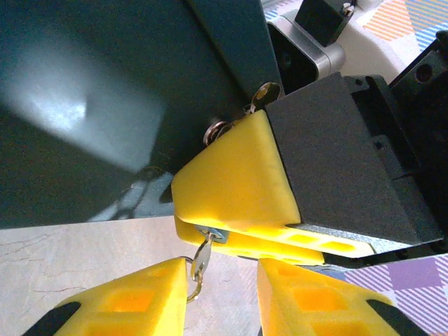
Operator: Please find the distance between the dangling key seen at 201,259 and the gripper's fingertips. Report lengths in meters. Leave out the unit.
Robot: 0.011
